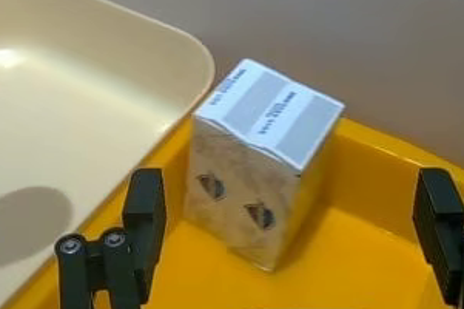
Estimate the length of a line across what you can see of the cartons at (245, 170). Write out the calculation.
Actual size ≈ 11.1 cm
Edge pixels: (216, 234), (289, 79)
Apparent size = sqrt((289 - 216)^2 + (234 - 79)^2) = 171 px
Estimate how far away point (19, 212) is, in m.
0.402
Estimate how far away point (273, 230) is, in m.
0.349
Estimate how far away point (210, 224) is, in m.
0.387
